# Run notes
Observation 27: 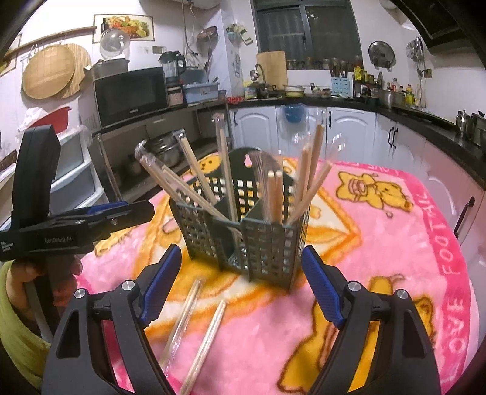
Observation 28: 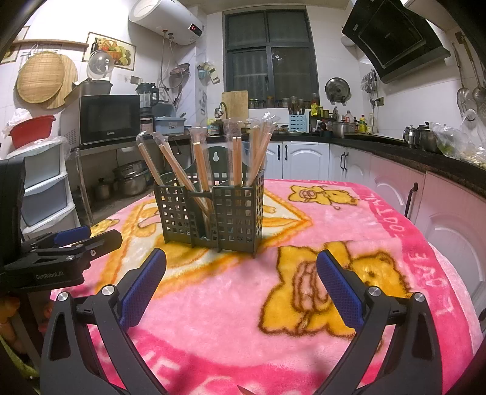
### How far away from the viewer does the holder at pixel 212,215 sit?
10.9 in

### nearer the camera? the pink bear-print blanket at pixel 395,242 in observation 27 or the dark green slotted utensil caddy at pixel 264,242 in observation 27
the dark green slotted utensil caddy

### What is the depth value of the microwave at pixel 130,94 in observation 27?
27.1 in

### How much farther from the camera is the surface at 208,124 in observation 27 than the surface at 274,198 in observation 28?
45.8 in

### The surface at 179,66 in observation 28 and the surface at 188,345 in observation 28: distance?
89.5 in

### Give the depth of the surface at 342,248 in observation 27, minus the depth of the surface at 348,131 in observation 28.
-41.3 in

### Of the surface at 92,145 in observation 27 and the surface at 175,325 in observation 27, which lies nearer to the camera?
the surface at 175,325 in observation 27

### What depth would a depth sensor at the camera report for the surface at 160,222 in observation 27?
15.5 in

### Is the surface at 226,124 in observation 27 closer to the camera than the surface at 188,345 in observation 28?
nope

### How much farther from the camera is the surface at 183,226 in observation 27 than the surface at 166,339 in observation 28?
4.9 in

